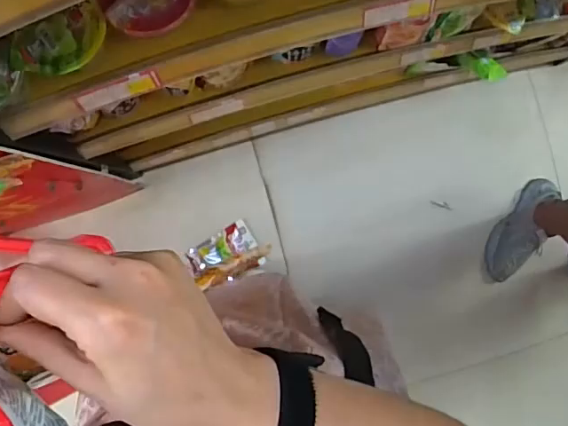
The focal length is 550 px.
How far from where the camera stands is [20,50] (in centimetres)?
45.9

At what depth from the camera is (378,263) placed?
1399 mm

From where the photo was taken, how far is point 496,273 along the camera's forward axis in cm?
142.3

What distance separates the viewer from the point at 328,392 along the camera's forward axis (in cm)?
27.1

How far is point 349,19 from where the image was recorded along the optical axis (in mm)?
587

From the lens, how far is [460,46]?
89.8 cm

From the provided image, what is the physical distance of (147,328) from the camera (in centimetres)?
20.7
